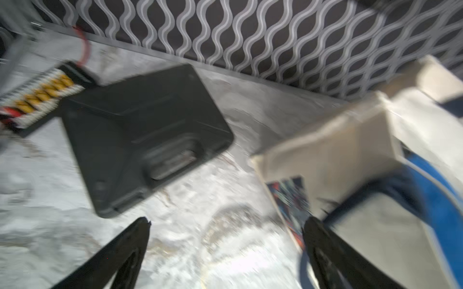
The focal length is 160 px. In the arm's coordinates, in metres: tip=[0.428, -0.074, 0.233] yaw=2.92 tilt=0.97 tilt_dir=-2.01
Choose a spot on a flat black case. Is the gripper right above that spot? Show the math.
Flat black case: at (140, 130)
Where the gripper would land: (190, 226)
Offset right in the picture ≈ -0.096 m
Offset up in the picture ≈ 0.126 m
Picture right, in the arm's axes = (cos(yaw), sin(yaw)) = (cos(2.92), sin(2.92)) = (-0.976, 0.220)
Picture up, in the arm's axes = (-sin(yaw), cos(yaw)) = (-0.220, -0.976)
Move = offset right · picture right + offset up · picture up = -0.096 · (-0.976, 0.220) + 0.126 · (-0.220, -0.976) = (0.066, -0.144) m
New position = tip + move = (0.428, -0.074) + (0.066, -0.144) = (0.494, -0.218) m
Distance to move = √(0.066² + (-0.144)²) = 0.158 m
Lined up (within 0.02 m)? 0.158 ≥ 0.02, so no
